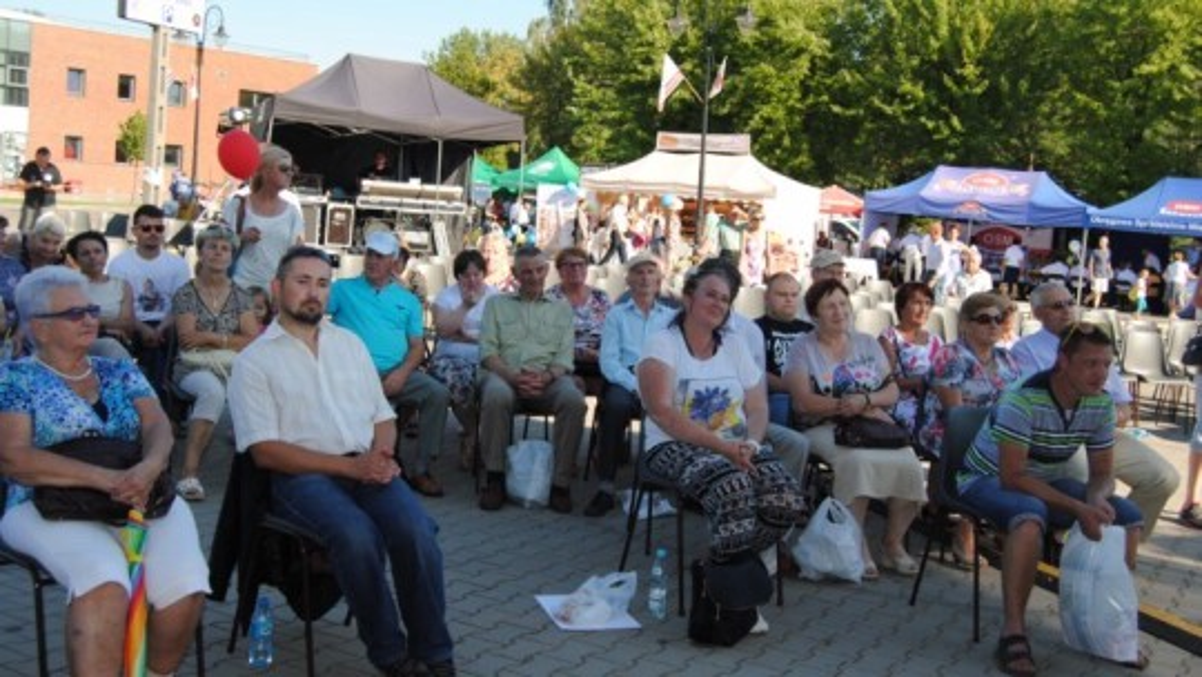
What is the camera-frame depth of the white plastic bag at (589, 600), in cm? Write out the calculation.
Opposite edges: (556, 620), (637, 573)
Actual span parallel to the image plane ≈ 36.4 cm
Apparent span = √((637 − 556)² + (620 − 573)²) = 94 px
Focal length ≈ 1170 px
Depth = focal length × actual span / apparent span = 1170 × 36.4 / 94 = 453.1 cm
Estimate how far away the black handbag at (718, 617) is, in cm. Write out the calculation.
Opposite edges: (702, 560), (702, 645)
Actual span parallel to the image plane ≈ 31.8 cm
Apparent span = 645 − 560 = 85 px
Depth = focal length × actual span / apparent span = 1170 × 31.8 / 85 = 437.7 cm
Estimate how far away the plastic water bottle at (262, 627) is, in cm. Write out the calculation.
Opposite edges: (260, 595), (260, 670)
Actual span parallel to the image plane ≈ 25.2 cm
Apparent span = 670 − 595 = 75 px
Depth = focal length × actual span / apparent span = 1170 × 25.2 / 75 = 393.1 cm
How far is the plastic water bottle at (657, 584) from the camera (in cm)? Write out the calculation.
Opposite edges: (659, 547), (657, 620)
Actual span parallel to the image plane ≈ 28.8 cm
Apparent span = √((659 − 657)² + (620 − 547)²) = 73 px
Depth = focal length × actual span / apparent span = 1170 × 28.8 / 73 = 461.6 cm
